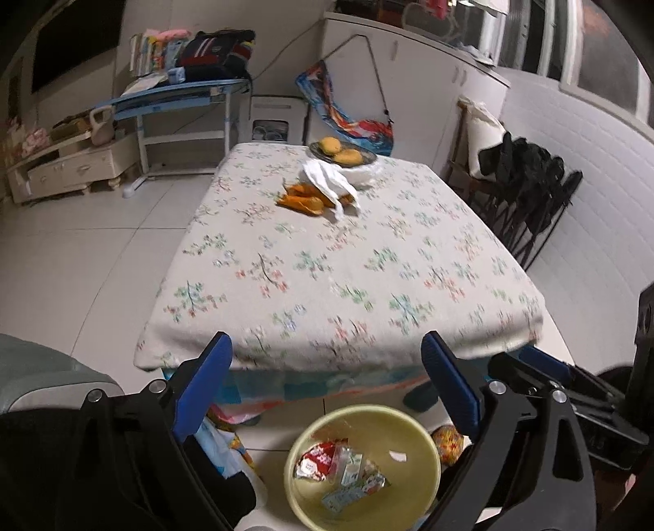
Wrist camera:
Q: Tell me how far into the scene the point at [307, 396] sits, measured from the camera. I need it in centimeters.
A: 29.3 cm
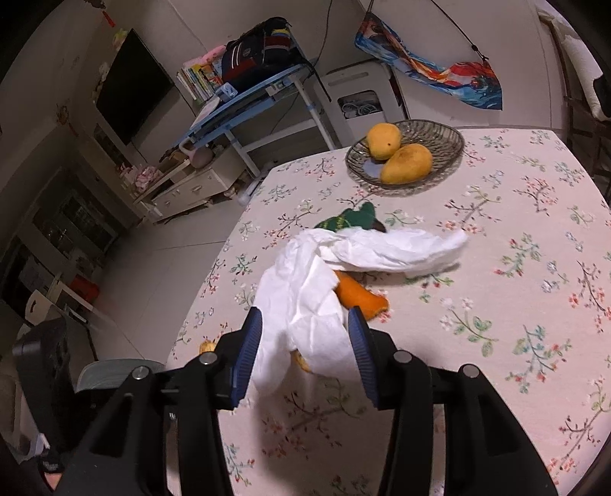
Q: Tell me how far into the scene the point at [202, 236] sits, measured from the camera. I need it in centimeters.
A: 145.2 cm
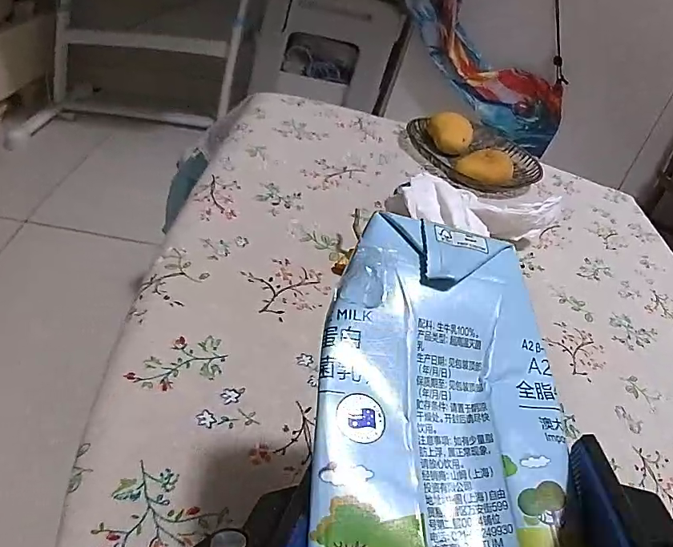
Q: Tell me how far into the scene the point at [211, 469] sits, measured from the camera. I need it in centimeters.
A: 19.3 cm
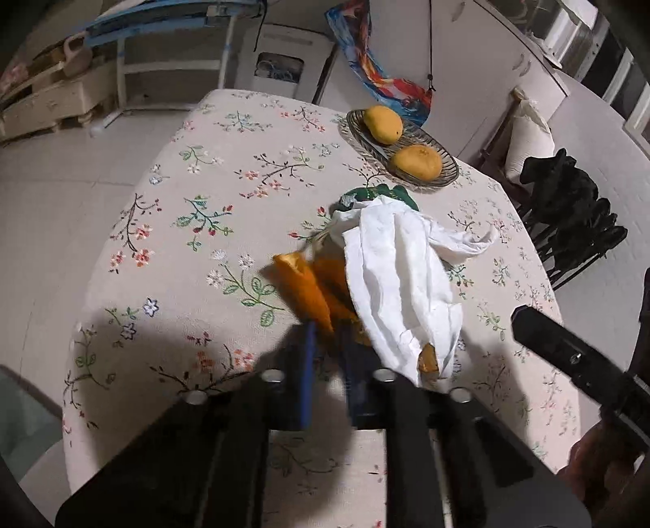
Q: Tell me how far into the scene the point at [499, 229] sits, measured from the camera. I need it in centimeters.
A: 26.7 cm
